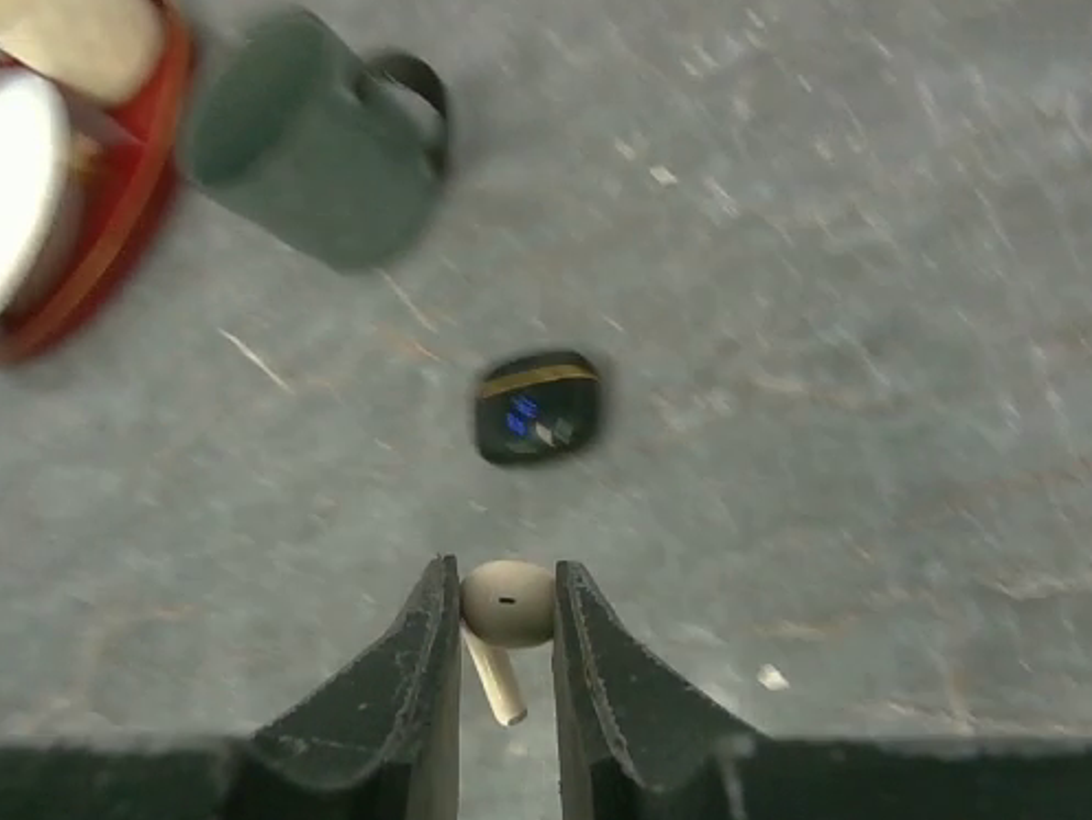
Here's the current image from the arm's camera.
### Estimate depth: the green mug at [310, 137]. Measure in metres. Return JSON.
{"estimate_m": 0.344}

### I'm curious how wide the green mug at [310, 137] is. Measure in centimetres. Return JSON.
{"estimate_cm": 11.5}

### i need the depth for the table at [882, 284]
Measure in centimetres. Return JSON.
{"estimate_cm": 29.4}

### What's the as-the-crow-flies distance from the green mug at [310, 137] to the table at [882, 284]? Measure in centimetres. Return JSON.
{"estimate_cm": 22.6}

